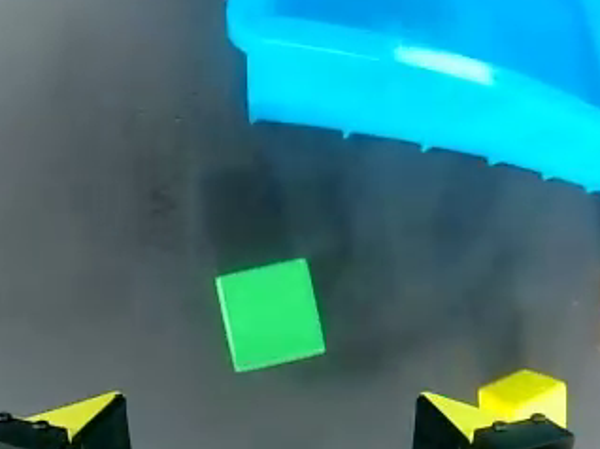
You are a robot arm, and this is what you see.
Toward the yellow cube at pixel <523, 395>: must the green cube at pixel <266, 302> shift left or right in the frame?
right
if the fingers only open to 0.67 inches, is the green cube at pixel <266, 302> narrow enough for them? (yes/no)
No.
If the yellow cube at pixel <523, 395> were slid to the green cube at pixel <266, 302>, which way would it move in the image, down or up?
up
